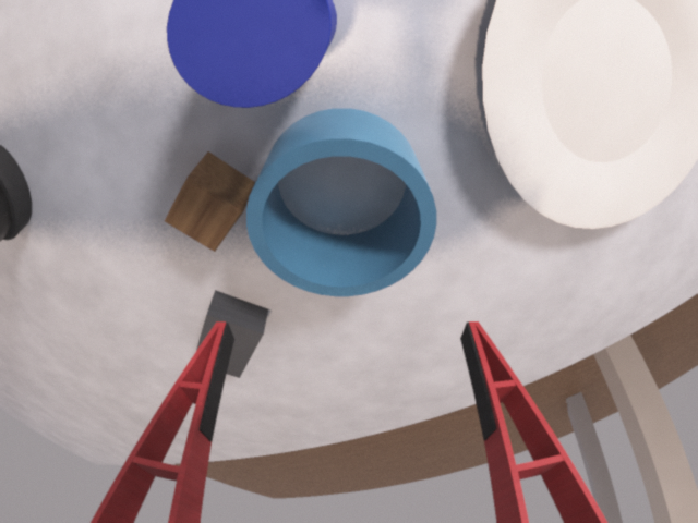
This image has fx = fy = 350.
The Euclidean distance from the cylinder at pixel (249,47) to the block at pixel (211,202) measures 3.8 inches.
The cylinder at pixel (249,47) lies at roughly 3.4 inches from the camera.
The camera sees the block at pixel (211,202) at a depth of 6.6 inches.
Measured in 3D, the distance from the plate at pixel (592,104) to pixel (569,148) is 1.3 inches.
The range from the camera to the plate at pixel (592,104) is 6.1 inches.
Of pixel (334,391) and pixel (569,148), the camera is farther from pixel (334,391).
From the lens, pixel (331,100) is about 6.6 inches away.
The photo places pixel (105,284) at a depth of 10.0 inches.
